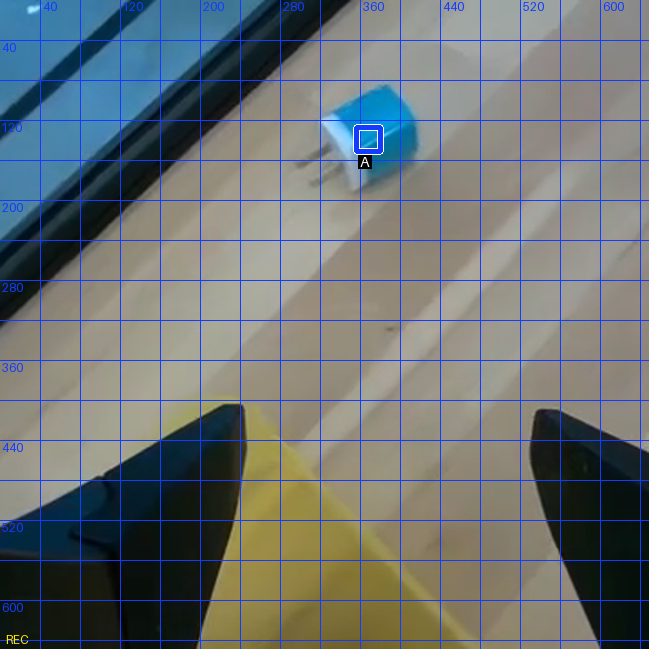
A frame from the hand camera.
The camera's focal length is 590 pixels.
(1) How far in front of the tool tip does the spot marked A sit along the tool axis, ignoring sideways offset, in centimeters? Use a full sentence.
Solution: The forward offset of the spot marked A from the gripper's fingertips along the tool axis is 15.9 cm.
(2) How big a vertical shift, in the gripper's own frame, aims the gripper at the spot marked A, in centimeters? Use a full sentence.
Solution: For the arm to point straight at the spot marked A, its up/down shift in the gripper's own frame is 4.7 cm up.
